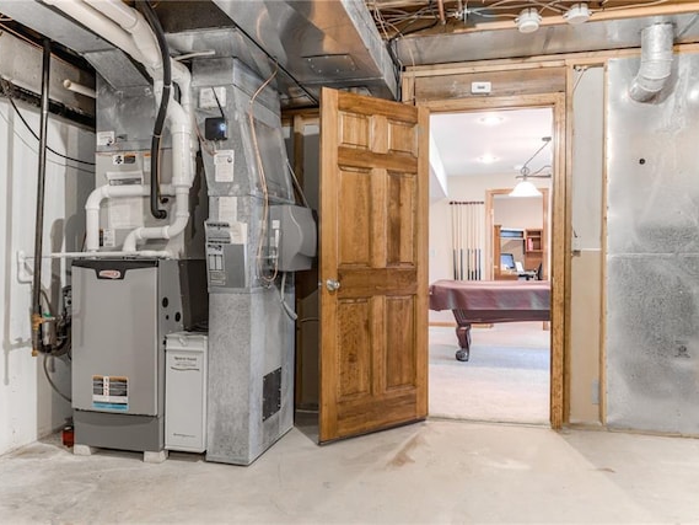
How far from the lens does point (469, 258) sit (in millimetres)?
8349

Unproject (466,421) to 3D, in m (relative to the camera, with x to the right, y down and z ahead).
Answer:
(0.80, 1.08, 3.33)

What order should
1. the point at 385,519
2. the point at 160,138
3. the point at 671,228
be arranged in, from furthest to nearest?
the point at 671,228, the point at 160,138, the point at 385,519

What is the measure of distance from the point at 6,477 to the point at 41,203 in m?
1.44

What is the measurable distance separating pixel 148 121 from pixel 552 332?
2.87m

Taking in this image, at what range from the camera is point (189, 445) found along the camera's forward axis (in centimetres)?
266

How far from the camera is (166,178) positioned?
2.83 m

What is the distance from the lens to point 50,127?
303 centimetres

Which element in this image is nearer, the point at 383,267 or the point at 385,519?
the point at 385,519

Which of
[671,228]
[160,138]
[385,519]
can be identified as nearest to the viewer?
[385,519]

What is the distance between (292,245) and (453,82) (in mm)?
1638

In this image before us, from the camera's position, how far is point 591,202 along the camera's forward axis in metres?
3.21

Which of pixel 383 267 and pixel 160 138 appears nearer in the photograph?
pixel 160 138

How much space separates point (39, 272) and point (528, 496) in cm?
281

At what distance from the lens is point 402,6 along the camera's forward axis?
2803 mm

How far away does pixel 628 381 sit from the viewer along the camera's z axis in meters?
3.14

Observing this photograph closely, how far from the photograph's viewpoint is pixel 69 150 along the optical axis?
3154 mm

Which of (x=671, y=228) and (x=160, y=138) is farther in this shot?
(x=671, y=228)

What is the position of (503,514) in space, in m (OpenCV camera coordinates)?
(0.66, 1.08, 2.10)

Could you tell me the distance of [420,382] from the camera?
3300 millimetres

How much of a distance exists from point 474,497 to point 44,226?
9.43 ft

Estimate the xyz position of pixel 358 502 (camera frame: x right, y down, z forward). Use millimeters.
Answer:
(39, 1084, 2205)

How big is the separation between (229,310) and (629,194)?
2604 millimetres
